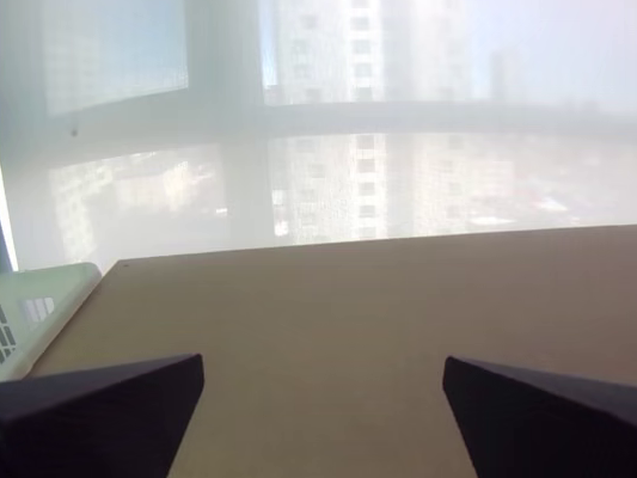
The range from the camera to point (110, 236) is 75.8cm.
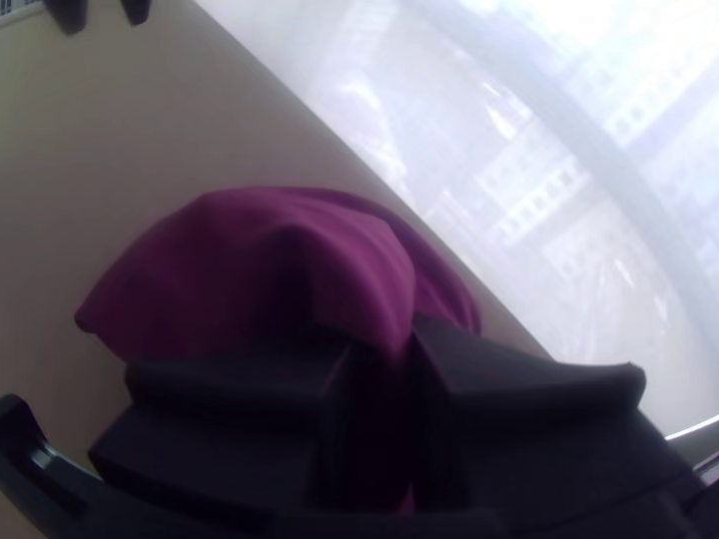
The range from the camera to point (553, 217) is 49.4cm.
